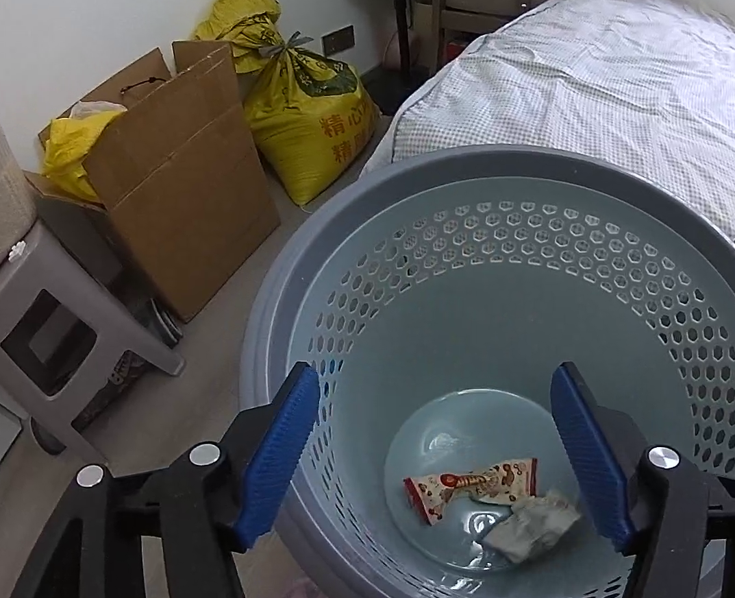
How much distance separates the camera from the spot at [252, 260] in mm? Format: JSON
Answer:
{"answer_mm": 1121}
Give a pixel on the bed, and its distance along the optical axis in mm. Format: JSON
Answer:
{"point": [673, 108], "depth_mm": 442}
